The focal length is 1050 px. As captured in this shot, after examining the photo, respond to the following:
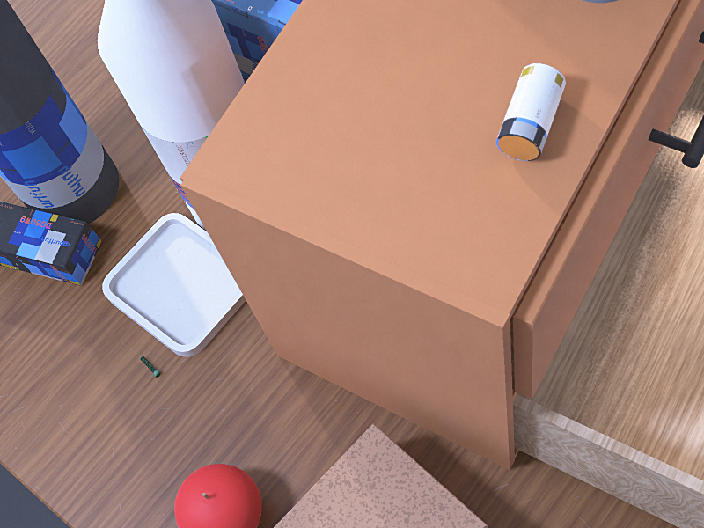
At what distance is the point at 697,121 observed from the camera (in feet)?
2.94

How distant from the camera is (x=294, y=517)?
0.74 meters

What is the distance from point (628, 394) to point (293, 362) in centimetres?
26.7

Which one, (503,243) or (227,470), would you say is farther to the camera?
(227,470)

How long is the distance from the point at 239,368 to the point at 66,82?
14.44 inches

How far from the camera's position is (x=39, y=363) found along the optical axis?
89.9 centimetres

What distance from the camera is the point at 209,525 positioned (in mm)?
756

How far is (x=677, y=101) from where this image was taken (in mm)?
726

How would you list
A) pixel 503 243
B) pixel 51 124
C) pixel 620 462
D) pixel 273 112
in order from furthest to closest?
1. pixel 51 124
2. pixel 620 462
3. pixel 273 112
4. pixel 503 243

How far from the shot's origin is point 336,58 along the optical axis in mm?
650

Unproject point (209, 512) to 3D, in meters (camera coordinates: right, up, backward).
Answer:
(-0.103, -0.180, -0.757)

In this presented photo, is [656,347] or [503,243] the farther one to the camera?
[656,347]

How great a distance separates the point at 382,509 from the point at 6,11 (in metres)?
0.45

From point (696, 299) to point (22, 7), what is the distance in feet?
2.40

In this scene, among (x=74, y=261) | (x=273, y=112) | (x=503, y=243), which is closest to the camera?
(x=503, y=243)

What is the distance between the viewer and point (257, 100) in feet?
2.11

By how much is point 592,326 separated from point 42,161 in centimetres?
46.7

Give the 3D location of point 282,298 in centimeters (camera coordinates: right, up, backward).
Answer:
(-4.8, -2.4, -71.9)

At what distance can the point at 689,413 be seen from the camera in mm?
785

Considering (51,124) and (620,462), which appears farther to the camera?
(51,124)

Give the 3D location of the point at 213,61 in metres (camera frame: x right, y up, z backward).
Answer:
(-0.098, 0.143, -0.739)

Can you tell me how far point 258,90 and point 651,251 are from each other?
37.5 cm

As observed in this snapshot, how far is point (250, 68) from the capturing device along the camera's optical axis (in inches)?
33.62
